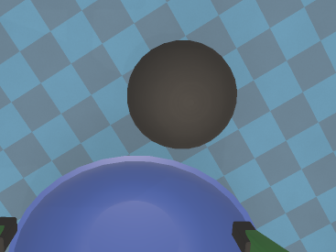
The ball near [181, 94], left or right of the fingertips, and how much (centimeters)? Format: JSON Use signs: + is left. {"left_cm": -2.5}
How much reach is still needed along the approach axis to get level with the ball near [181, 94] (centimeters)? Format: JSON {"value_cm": 1.0}
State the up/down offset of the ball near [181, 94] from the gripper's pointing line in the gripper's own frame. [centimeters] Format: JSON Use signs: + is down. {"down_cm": -5.8}
